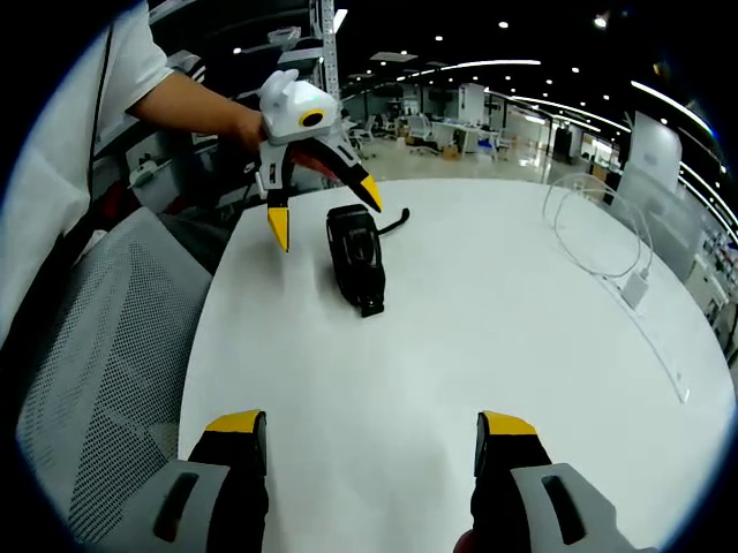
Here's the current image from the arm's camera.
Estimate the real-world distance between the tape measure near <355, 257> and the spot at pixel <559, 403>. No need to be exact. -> ~23 cm.
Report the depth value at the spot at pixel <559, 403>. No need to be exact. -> ~15 cm.
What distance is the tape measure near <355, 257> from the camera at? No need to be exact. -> ~22 cm.
